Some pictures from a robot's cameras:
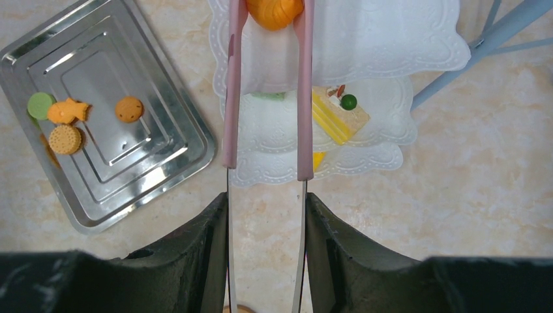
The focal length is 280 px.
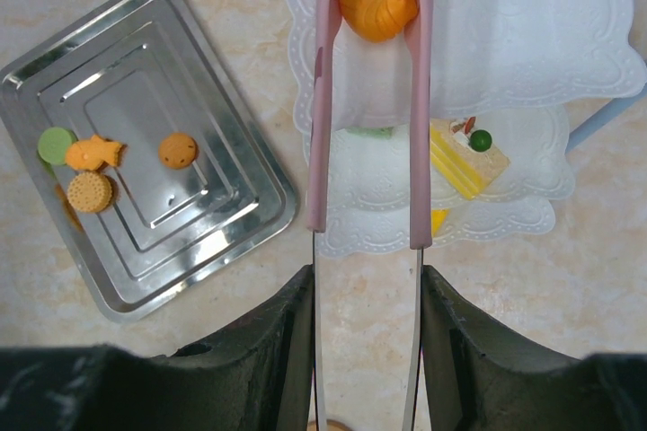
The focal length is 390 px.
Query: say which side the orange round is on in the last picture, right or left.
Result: Left.
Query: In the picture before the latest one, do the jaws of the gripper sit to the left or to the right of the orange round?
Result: Right.
